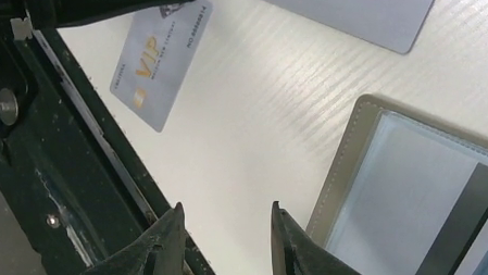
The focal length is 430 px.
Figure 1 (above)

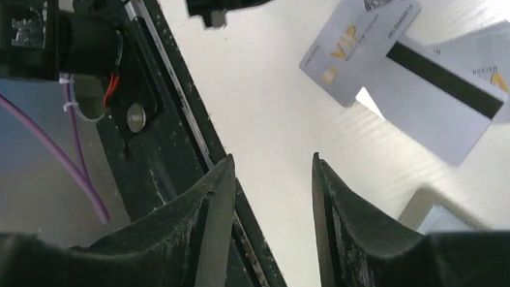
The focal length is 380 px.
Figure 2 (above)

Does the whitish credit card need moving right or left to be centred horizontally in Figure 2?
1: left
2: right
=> 1: left
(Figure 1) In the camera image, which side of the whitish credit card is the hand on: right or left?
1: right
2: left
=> 1: right
